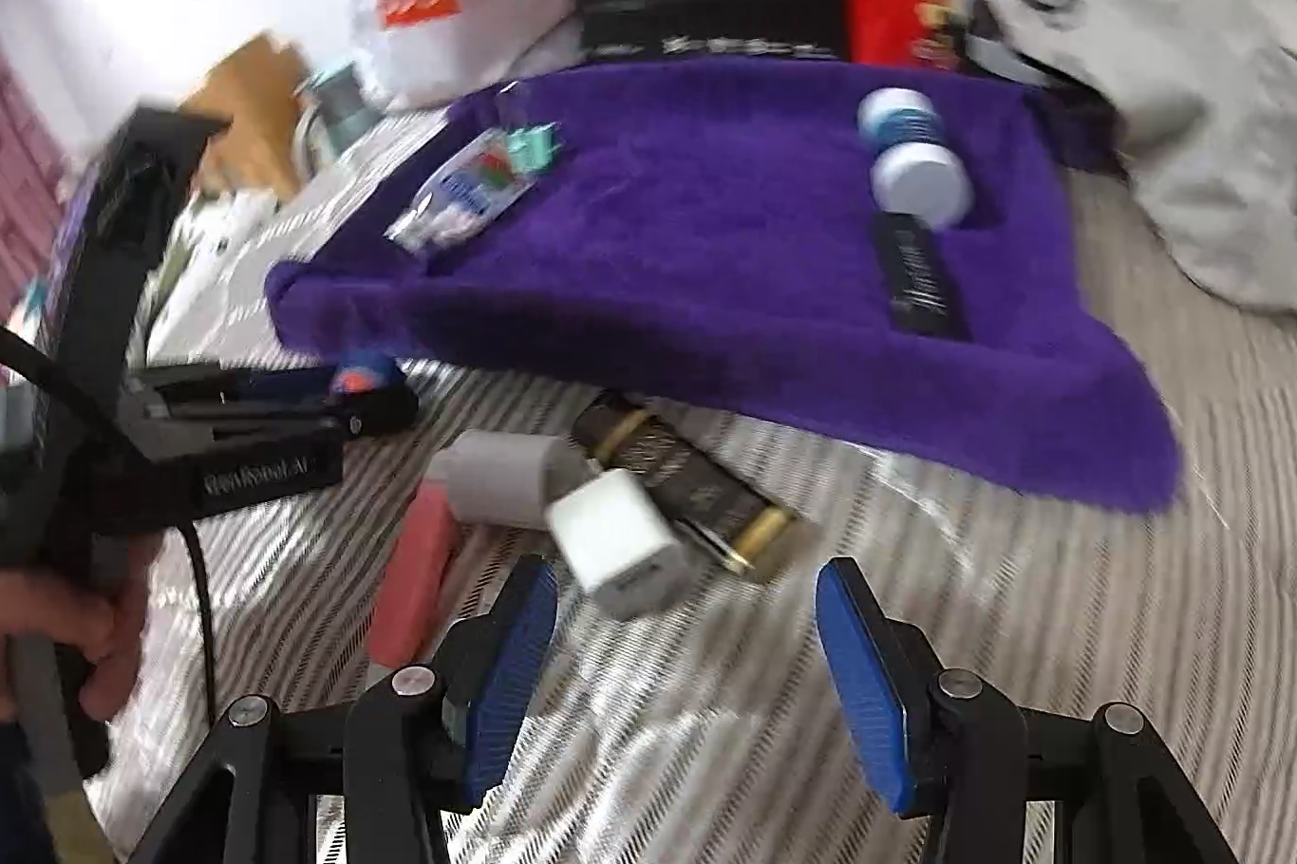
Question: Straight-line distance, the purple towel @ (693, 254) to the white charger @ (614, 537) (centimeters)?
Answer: It's about 13.5 cm.

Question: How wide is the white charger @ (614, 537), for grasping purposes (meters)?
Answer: Roughly 0.027 m.

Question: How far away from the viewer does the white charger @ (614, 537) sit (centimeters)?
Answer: Somewhere near 14.6 cm.

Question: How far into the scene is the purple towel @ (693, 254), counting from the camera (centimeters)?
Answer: Roughly 23.6 cm.

